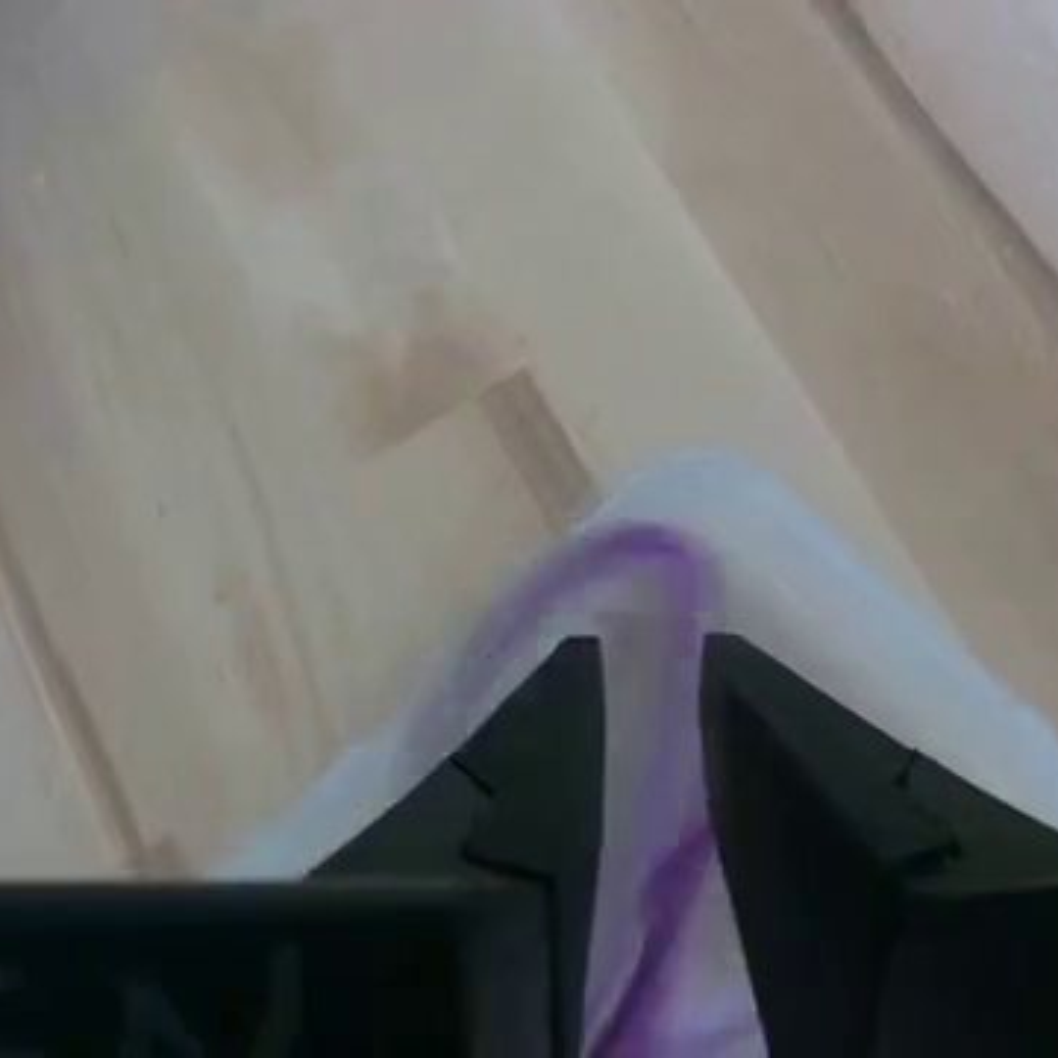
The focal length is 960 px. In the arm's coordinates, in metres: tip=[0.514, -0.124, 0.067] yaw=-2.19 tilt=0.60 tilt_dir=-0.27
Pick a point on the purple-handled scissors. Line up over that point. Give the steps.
Purple-handled scissors: at (633, 577)
Spot straight below the gripper: (722, 703)
Offset right in the picture ~ -0.015 m
Offset up in the picture ~ 0.023 m
Picture right, in the arm's axes = (cos(yaw), sin(yaw)) = (cos(-2.19), sin(-2.19)) = (-0.580, -0.814)
Picture up, in the arm's axes = (-sin(yaw), cos(yaw)) = (0.814, -0.580)
Move = offset right * picture right + offset up * picture up = -0.015 * (-0.580, -0.814) + 0.023 * (0.814, -0.580) = (0.027, -0.001) m
Goal = tip + move = (0.514, -0.124) + (0.027, -0.001) = (0.541, -0.125) m
Distance to move = sqrt(0.027**2 + (-0.001)**2) = 0.027 m
Lined up before moving (within 0.02 m)? 0.027 >= 0.02, so no
